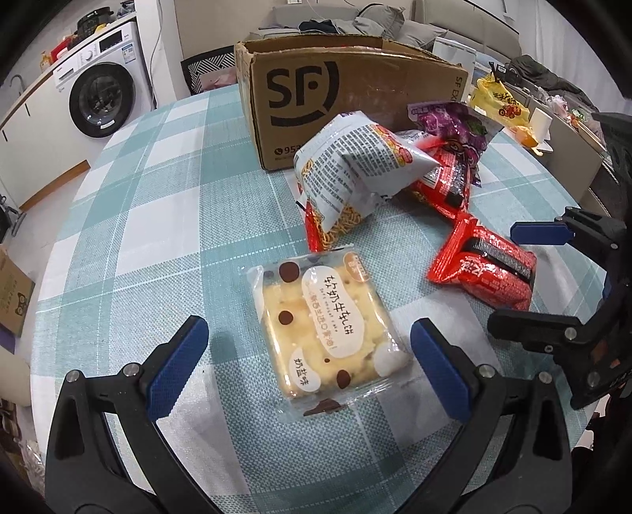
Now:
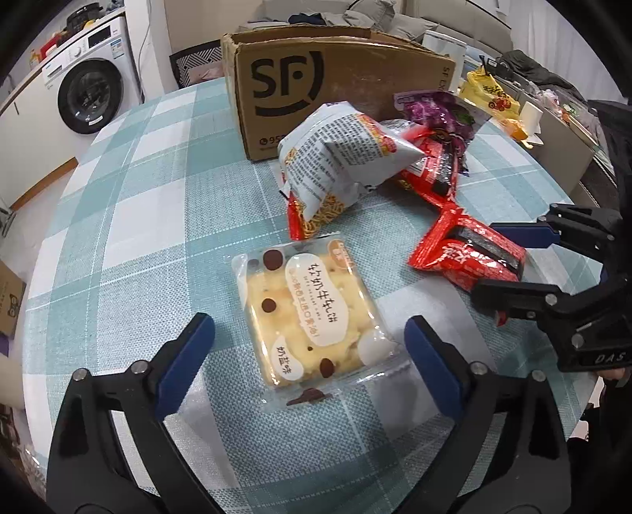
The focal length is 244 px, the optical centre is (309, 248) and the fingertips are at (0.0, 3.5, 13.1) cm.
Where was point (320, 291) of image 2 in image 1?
[336, 303]
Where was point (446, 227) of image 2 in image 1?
[461, 239]
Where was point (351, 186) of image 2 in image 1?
[368, 196]
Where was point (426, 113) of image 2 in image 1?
[439, 124]
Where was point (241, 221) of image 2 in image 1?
[256, 231]
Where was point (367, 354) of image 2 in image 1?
[382, 365]
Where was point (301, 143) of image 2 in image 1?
[318, 155]
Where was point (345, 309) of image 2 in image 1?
[360, 321]
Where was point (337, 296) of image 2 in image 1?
[353, 308]
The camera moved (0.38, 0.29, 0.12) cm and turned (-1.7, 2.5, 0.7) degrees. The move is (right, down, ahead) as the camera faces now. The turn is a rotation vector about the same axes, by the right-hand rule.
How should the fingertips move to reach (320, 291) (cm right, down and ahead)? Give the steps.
Same point in image 1: (336, 303)
Lens distortion: small
Corrected for the turn = (336, 303) rotated by (1.7, -2.5, -0.7) degrees = (326, 295)
Shift in x = 326 − 320 = 6 px, too small to triangulate
Depth by eye ≈ 13.3 cm
Right of the camera = (x − centre x) × depth ÷ focal length = (320 − 309) × 13.3 ÷ 244 = 0.6 cm
Down from the camera = (y − centre y) × depth ÷ focal length = (291 − 248) × 13.3 ÷ 244 = 2.3 cm
From the fingertips = (right, down, depth) − fingertips = (0.6, 2.3, 13.3) − (0.0, 3.5, 13.1) = (0.6, -1.2, 0.2) cm
Between the fingers? maybe
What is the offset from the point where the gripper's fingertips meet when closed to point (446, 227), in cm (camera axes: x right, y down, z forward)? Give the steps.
Same point in image 1: (461, 239)
Lens distortion: too large to triangulate
Depth by eye ≈ 15.9 cm
Right of the camera ≈ 10.1 cm
Down from the camera ≈ -1.5 cm
From the fingertips = (right, down, depth) − fingertips = (10.1, -1.5, 15.9) − (0.0, 3.5, 13.1) = (10.1, -5.0, 2.8) cm
Between the fingers? no
